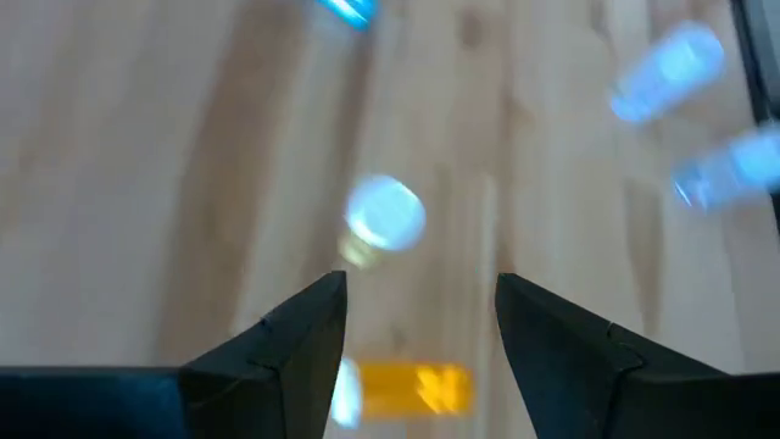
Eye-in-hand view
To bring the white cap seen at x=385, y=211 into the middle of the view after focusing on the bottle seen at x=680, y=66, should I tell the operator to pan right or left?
Left
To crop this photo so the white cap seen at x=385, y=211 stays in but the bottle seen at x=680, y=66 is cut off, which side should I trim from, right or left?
Right
